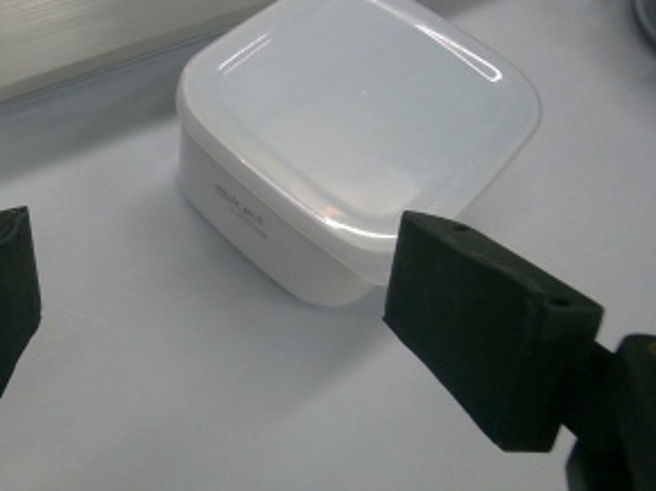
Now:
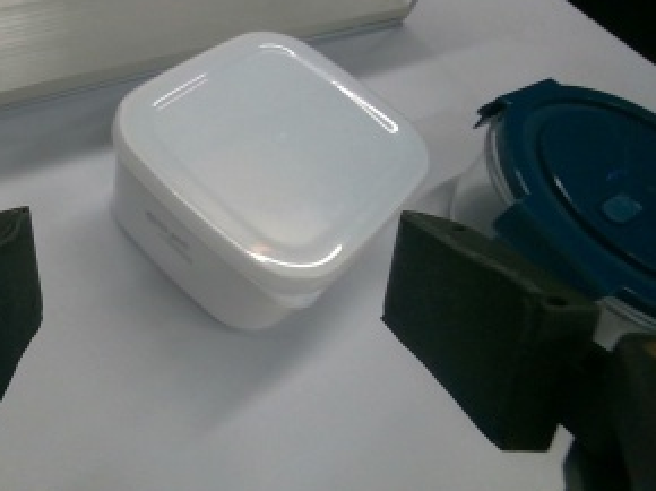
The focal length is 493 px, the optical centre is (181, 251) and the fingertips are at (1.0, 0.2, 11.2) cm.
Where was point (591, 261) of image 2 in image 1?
out of view
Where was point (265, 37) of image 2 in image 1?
out of view
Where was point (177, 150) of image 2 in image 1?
[247, 116]
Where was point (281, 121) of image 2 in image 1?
[361, 75]
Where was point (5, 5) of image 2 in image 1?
out of view
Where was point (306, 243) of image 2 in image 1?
[393, 211]
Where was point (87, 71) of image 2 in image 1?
[145, 37]
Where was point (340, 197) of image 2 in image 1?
[431, 158]
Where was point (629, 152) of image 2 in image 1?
out of view
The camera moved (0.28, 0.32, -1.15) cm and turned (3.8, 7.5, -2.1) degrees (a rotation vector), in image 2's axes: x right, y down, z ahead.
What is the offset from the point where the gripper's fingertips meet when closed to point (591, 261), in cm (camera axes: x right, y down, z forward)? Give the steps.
Match in image 1: out of view, so can't triangulate
Depth ≈ 20.1 cm
Right of the camera ≈ 16.9 cm
Down from the camera ≈ 0.4 cm
Offset = (right, down, depth) − fingertips = (16.9, 0.4, 20.1) − (1.0, 0.2, 11.2) = (15.9, 0.2, 8.9) cm
Between the fingers? no
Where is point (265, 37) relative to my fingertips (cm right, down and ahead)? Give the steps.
Match in image 1: out of view, so can't triangulate
Depth ≈ 24.3 cm
Right of the camera = (x − centre x) × depth ÷ focal length = (265 − 181) × 24.3 ÷ 493 = 4.1 cm
Down from the camera = (y − centre y) × depth ÷ focal length = (37 − 251) × 24.3 ÷ 493 = -10.5 cm
Offset = (right, down, depth) − fingertips = (4.1, -10.5, 24.3) − (1.0, 0.2, 11.2) = (3.1, -10.7, 13.1) cm
Between the fingers? no
